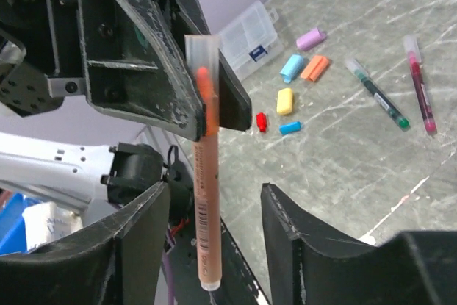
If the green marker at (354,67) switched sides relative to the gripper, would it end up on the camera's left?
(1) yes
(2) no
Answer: 1
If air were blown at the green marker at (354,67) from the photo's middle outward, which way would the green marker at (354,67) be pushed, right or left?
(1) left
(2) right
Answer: 2
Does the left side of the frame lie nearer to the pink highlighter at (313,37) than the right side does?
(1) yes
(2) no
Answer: 2
